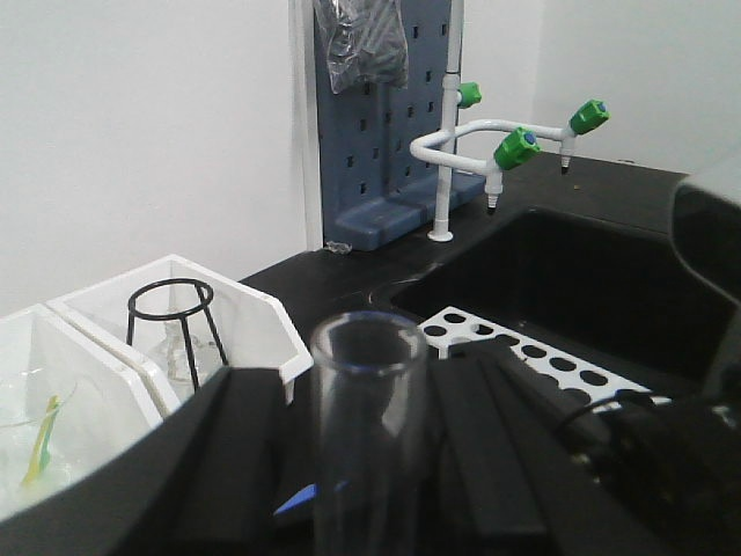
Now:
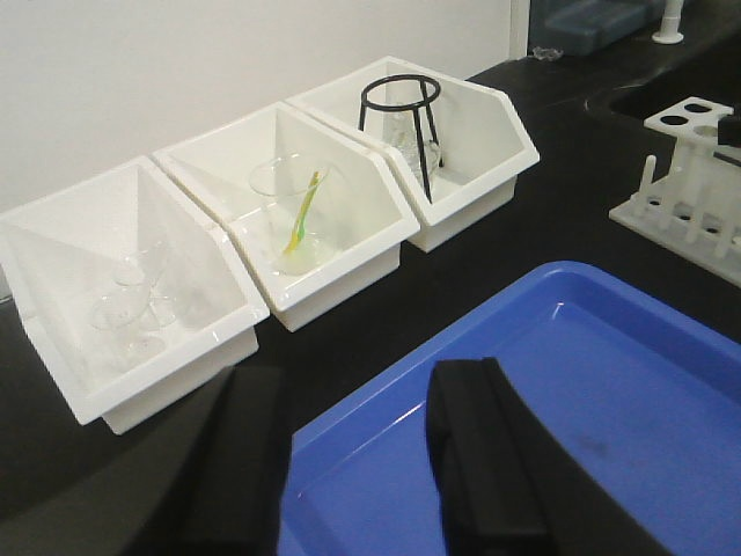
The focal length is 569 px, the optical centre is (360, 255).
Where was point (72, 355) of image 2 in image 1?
out of view
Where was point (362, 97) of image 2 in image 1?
[129, 305]
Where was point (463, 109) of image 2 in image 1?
[242, 311]
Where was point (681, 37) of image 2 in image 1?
[451, 236]
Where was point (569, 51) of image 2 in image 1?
[356, 246]
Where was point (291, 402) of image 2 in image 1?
out of view
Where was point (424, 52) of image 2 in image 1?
[219, 246]
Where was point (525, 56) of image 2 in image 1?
[321, 247]
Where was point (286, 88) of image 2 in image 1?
[57, 285]
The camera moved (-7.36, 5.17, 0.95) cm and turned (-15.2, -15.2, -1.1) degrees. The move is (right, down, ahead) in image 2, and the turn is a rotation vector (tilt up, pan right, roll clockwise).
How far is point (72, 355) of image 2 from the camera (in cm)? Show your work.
In image 1: out of view, so can't triangulate
Depth by eye ≈ 44.5 cm
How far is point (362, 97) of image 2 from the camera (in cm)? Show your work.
In image 1: (129, 305)
Lens distortion: small
Without the rotation = (129, 305) rotated by (15.2, 15.2, 1.1) degrees = (291, 151)
Parallax in x = 291 − 362 = -71 px
Pixels from centre = 291 − 360 = -69 px
Depth = (focal length × move right − pixels from centre × move ahead) / parallax = (569 × (-7.36) − (-69) × 0.95) / (-71) = (-4187.84 − (-65.55)) / (-71) = -4122.29 / (-71) = 58.1 cm
